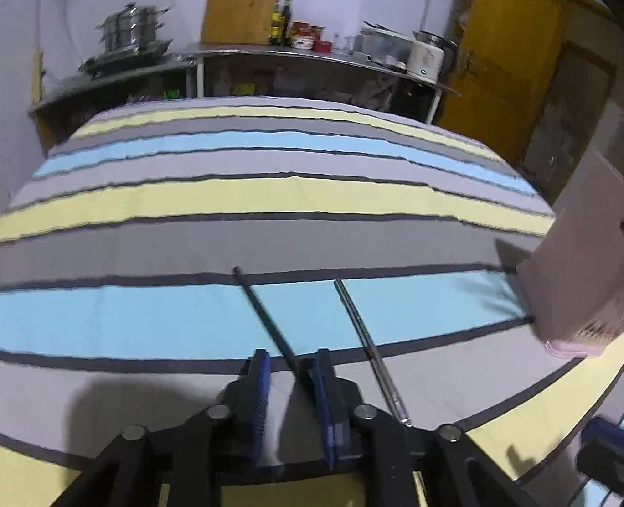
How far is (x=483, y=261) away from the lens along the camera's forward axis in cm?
20.3

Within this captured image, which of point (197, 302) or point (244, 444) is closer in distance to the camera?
point (244, 444)

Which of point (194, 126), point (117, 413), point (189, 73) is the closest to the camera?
point (117, 413)

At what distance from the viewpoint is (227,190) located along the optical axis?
205 mm

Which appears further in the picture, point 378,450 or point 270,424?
point 270,424

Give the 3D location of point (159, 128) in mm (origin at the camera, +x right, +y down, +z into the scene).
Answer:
(-179, -158, 280)

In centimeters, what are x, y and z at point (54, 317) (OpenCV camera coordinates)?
(-14.9, 3.2, 10.8)

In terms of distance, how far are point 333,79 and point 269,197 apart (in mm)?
1341

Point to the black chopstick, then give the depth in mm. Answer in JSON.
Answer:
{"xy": [263, 313], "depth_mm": 139}

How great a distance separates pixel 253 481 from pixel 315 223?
158 millimetres

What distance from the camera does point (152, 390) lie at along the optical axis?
10.0 centimetres

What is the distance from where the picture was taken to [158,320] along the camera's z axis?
12.5 centimetres

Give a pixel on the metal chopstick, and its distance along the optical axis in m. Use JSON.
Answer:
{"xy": [364, 336], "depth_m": 0.140}

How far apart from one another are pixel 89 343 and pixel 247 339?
8.7cm

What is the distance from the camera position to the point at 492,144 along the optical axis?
55.92 inches

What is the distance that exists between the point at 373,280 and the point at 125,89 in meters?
1.223

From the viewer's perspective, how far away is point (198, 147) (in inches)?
9.81

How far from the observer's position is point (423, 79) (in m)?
0.963

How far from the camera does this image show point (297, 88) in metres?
1.231
